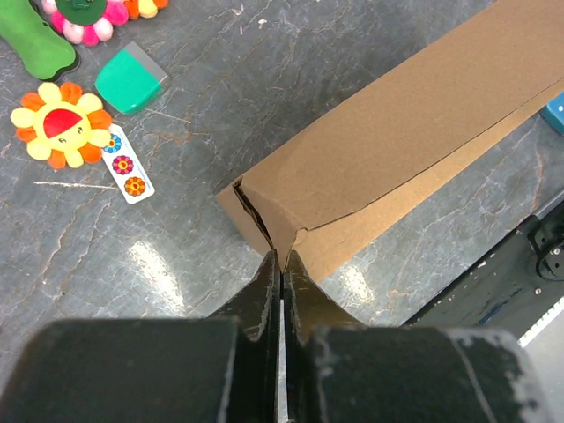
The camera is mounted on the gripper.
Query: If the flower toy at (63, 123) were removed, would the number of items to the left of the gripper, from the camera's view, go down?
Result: yes
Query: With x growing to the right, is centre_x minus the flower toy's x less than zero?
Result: no
